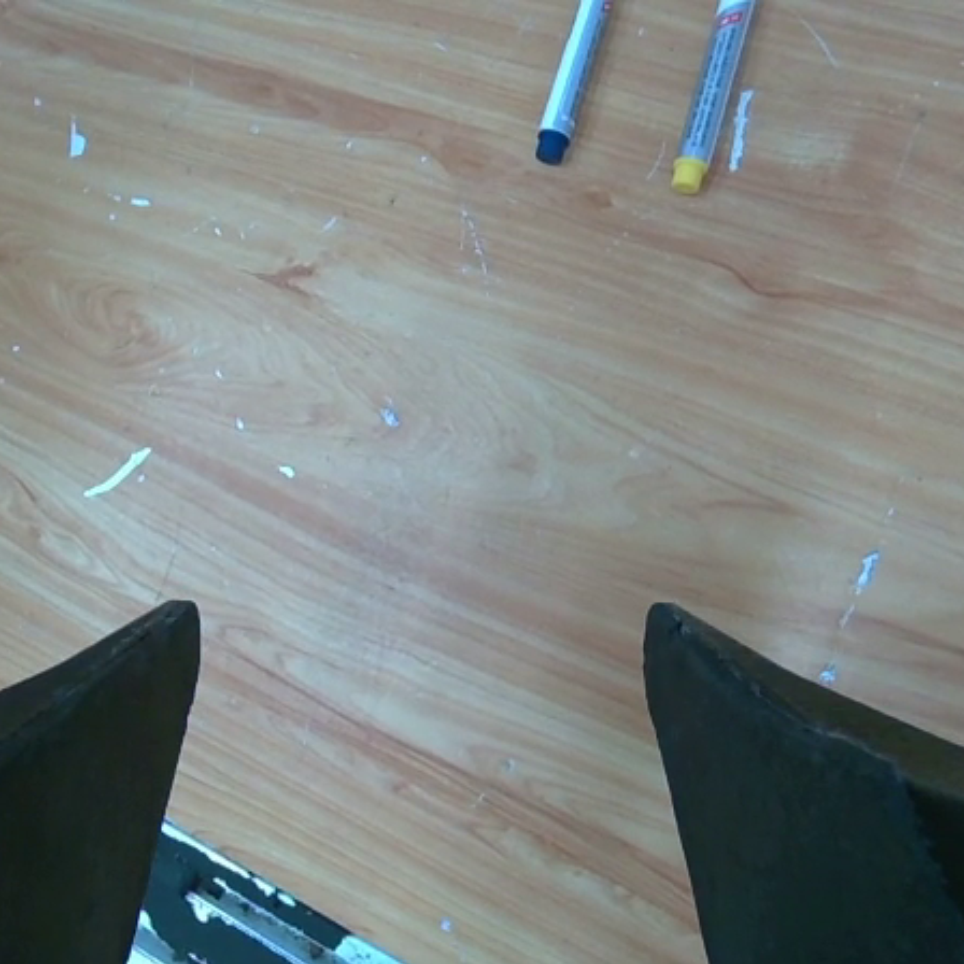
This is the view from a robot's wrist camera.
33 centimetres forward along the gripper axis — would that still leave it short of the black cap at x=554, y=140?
No.
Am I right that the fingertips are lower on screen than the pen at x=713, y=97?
Yes.
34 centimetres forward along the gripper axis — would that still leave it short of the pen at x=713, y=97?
No.
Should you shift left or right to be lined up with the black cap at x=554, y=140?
Right, that's it.
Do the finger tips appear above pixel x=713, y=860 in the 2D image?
Yes.
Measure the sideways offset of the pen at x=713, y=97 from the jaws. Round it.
9 centimetres to the right.
